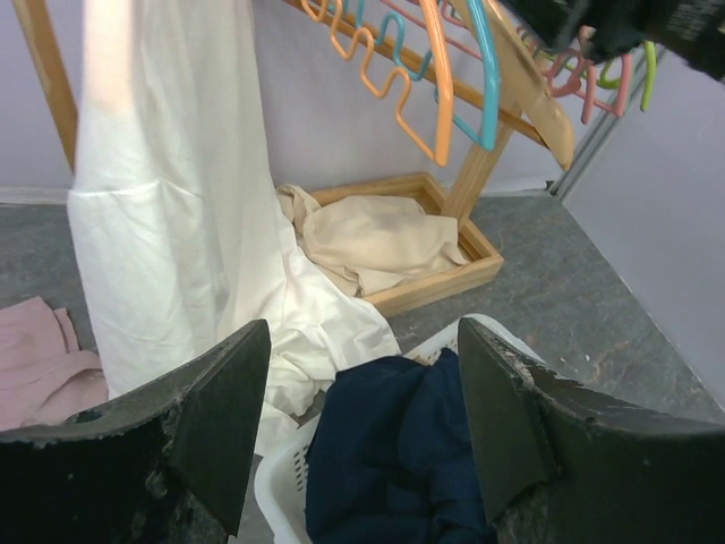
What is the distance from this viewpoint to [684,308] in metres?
0.77

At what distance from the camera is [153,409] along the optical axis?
0.08m

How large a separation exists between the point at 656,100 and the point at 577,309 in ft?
1.35

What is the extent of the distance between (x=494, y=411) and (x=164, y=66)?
211 mm

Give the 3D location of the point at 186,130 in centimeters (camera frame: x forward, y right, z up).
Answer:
(22.8, -9.5, 7.3)

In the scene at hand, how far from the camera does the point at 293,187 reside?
2.236ft

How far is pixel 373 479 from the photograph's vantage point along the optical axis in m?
0.36

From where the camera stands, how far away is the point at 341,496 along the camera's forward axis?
14.09 inches

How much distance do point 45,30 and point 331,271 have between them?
396mm

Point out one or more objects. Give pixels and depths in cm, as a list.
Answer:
- shirt (171, 193): 21.6 cm

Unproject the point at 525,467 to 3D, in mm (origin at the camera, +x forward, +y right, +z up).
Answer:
(86, 30, -38)

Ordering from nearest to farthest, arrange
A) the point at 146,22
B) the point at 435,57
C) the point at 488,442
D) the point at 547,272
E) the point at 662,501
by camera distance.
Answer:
the point at 662,501 < the point at 488,442 < the point at 146,22 < the point at 435,57 < the point at 547,272

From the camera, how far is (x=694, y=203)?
746mm

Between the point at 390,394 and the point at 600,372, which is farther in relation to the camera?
the point at 600,372

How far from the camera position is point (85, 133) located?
18.0 centimetres

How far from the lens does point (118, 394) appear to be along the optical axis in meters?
0.29

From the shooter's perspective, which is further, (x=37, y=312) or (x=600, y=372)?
(x=600, y=372)

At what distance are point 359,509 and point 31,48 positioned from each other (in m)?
0.41
